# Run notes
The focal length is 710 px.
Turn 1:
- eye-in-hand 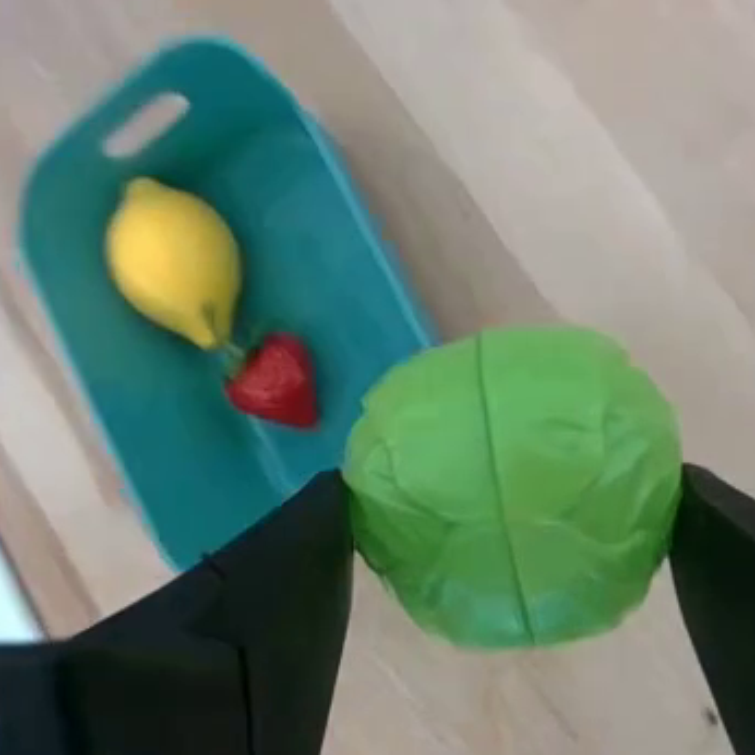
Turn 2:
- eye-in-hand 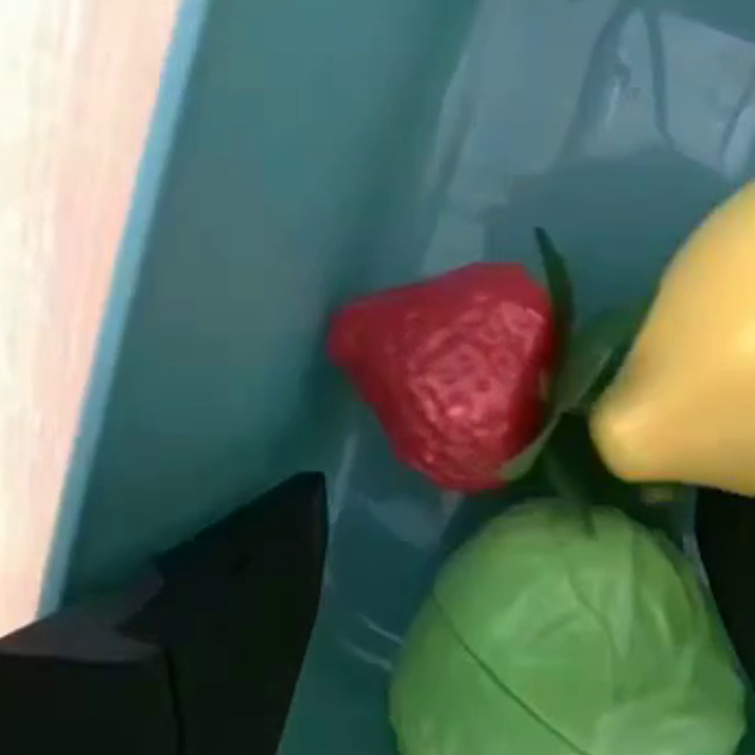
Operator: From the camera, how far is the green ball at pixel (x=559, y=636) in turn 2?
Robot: Roughly 0.083 meters from the viewpoint.
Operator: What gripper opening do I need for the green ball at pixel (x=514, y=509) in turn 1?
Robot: About 0.043 meters, judging by the image.
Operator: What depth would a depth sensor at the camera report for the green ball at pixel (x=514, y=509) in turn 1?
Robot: The camera is 0.085 meters from the green ball at pixel (x=514, y=509) in turn 1.
